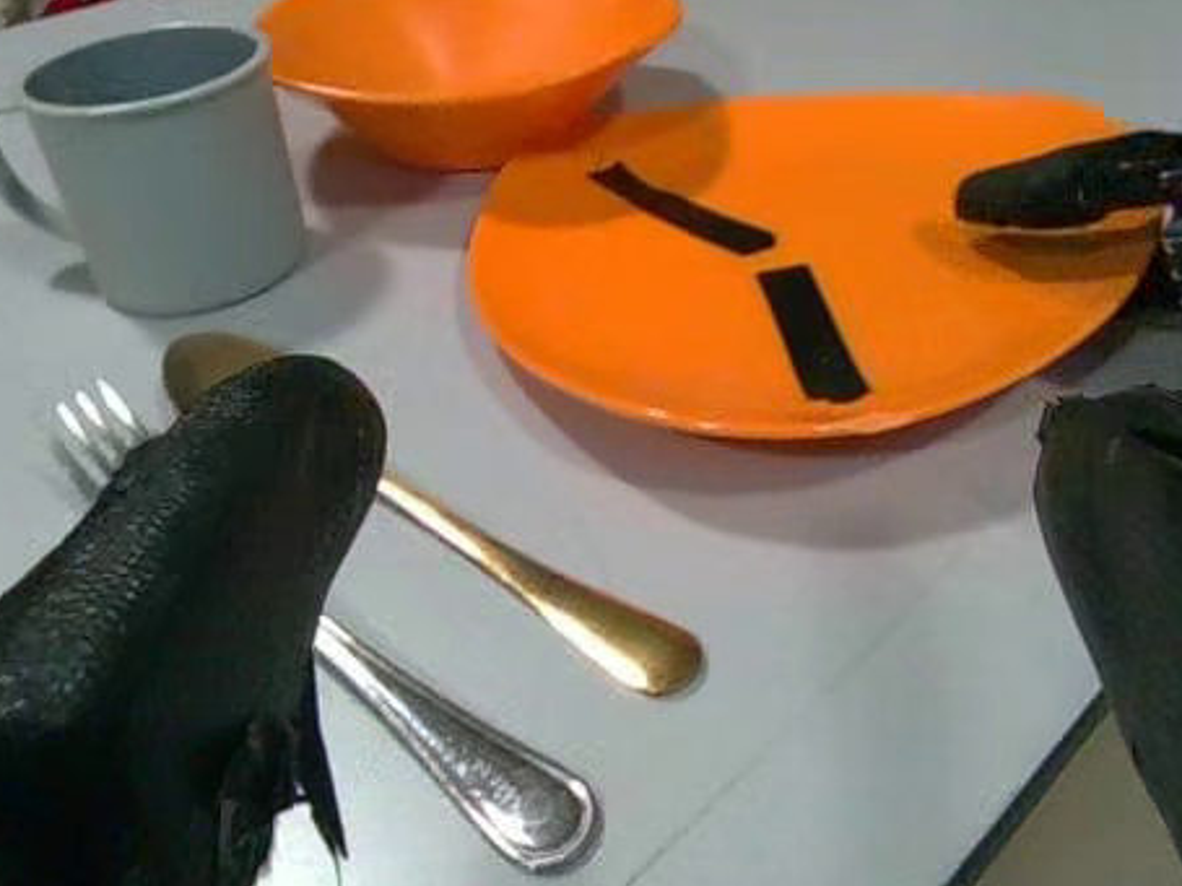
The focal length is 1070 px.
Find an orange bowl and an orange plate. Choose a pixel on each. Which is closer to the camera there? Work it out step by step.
Orange bowl: at (463, 63), depth ≈ 51.7 cm
Orange plate: at (632, 313), depth ≈ 34.4 cm
Comparison: 34.4 < 51.7
Answer: orange plate
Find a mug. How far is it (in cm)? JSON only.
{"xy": [157, 128], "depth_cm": 32.6}
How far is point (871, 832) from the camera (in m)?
0.203
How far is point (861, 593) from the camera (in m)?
0.252
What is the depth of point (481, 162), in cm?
43.7
